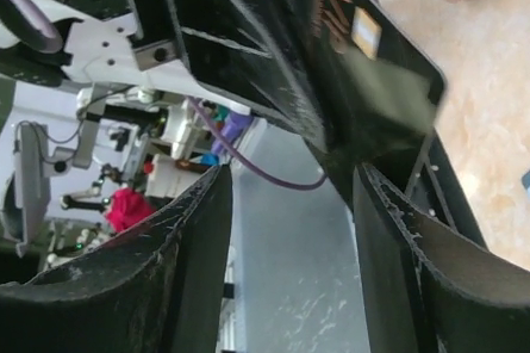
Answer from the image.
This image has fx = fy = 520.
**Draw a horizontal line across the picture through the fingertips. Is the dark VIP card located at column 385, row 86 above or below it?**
In the picture, the dark VIP card located at column 385, row 86 is above the fingertips.

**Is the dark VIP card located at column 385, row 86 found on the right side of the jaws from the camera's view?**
yes

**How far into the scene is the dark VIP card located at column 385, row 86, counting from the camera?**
12.7 cm or so.

